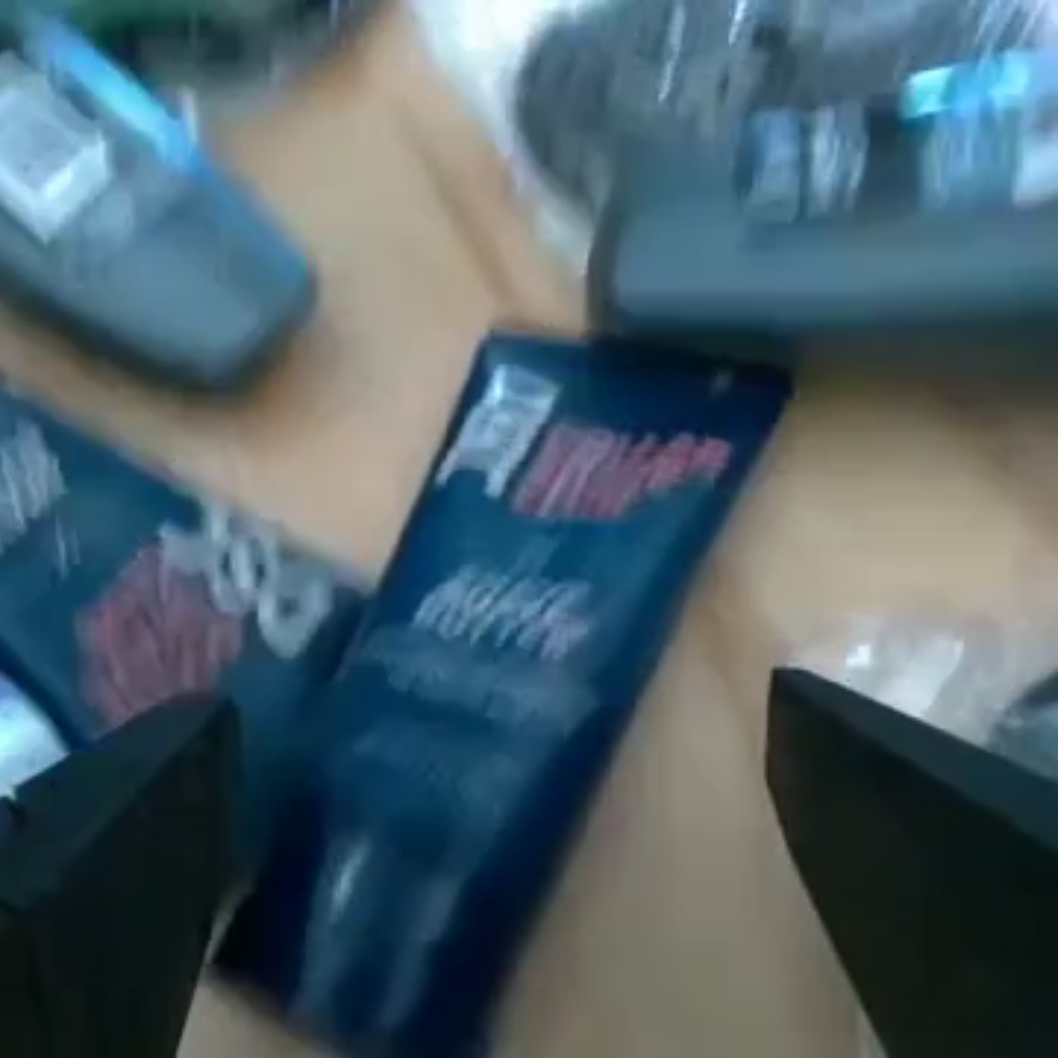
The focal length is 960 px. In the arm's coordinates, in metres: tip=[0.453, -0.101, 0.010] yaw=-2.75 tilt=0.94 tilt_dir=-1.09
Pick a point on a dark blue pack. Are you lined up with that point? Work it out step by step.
Dark blue pack: at (489, 648)
Going straight down, the gripper lands at: (495, 706)
Error right in the image ≈ 0.000 m
Error up in the image ≈ 0.007 m
Image right, in the arm's axes = (cos(yaw), sin(yaw)) = (cos(-2.75), sin(-2.75)) = (-0.924, -0.382)
Image up, in the arm's axes = (-sin(yaw), cos(yaw)) = (0.382, -0.924)
Move = error right × image right + error up × image up = 0.000 × (-0.924, -0.382) + 0.007 × (0.382, -0.924) = (0.003, -0.006) m
New position = tip + move = (0.453, -0.101) + (0.003, -0.006) = (0.456, -0.107) m
Distance to move = √(0.003² + (-0.006)²) = 0.007 m
Lined up (within 0.02 m)? 0.007 < 0.02, so yes
